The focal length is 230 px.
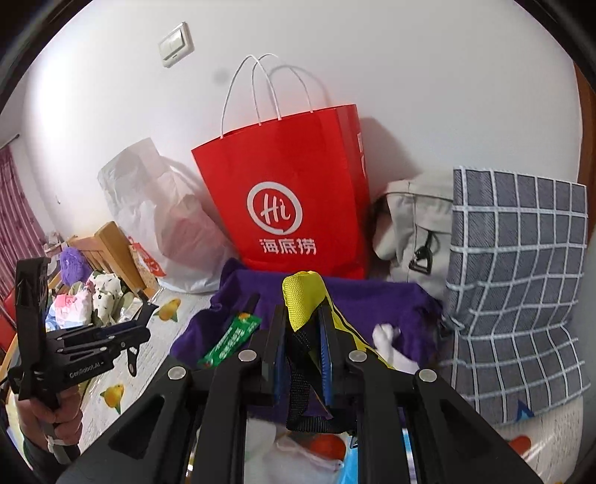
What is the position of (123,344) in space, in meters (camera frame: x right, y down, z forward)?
(-0.177, 0.090, 0.162)

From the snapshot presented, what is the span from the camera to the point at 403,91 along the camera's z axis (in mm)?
258

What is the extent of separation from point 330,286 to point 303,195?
14.8 cm

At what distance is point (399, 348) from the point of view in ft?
0.833

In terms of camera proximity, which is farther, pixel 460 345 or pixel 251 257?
pixel 251 257

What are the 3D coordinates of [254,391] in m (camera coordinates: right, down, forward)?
(-0.015, 0.044, 0.063)

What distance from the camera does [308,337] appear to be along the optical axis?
101mm

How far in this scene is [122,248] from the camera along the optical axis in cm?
75.6

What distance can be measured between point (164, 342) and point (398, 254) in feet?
1.472

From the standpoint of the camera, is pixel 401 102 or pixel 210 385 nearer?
pixel 210 385

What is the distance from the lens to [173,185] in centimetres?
34.4

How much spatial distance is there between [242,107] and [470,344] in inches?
20.41

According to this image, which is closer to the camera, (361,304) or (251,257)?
(361,304)

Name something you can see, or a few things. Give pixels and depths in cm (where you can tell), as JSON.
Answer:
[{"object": "grey checked pillow", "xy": [518, 282]}, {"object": "beige bag", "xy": [414, 230], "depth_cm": 28.4}, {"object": "green packet", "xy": [231, 341], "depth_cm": 33.0}, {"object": "purple cloth", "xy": [358, 302], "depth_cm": 34.0}, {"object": "yellow mesh pouch", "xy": [300, 298]}]

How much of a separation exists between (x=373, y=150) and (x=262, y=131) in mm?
186

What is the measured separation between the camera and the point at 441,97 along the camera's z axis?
0.788ft

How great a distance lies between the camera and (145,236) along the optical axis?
331mm

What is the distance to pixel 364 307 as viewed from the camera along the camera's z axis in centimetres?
33.0
